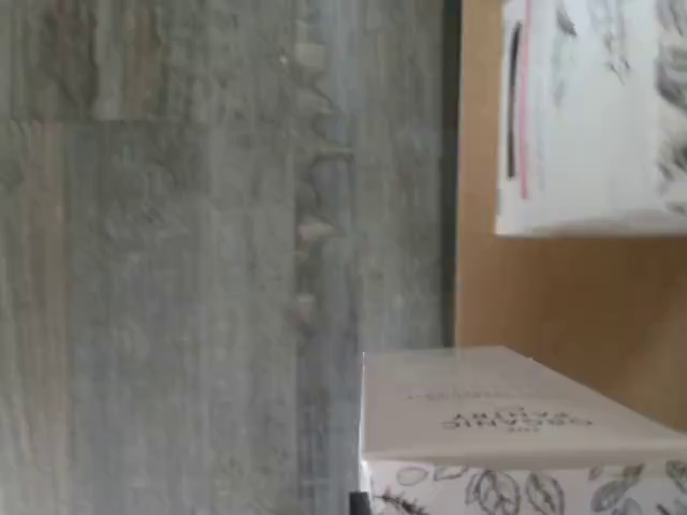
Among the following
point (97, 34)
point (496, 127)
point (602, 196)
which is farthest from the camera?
point (97, 34)

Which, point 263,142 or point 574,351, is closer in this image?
point 574,351

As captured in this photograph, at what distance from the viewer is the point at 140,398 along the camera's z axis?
1.356ft

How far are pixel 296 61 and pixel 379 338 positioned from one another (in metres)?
0.184

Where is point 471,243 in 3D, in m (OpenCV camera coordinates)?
(0.064, -0.014, 0.347)

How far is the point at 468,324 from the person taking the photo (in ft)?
1.140

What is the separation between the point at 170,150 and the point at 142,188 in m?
0.029

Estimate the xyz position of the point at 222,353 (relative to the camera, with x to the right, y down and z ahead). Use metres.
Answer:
(-0.083, 0.054, 0.414)

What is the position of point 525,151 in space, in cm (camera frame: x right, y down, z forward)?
(7.5, -5.1, 28.1)

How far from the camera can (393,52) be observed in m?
0.412

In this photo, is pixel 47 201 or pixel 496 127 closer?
pixel 496 127

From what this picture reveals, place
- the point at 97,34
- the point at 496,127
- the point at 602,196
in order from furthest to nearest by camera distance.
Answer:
the point at 97,34 > the point at 496,127 > the point at 602,196

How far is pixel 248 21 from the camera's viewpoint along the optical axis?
0.409m

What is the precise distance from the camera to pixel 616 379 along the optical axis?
1.134 feet

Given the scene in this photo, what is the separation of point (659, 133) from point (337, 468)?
0.315 m

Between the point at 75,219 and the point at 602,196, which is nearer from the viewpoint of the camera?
the point at 602,196

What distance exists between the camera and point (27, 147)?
40.7 centimetres

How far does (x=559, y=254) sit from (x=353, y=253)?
13.0cm

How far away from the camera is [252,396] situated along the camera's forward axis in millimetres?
415

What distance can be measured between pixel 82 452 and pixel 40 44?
0.257m

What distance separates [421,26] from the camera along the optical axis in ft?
1.352

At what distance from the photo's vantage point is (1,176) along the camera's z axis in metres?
0.407

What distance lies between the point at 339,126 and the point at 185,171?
0.102m
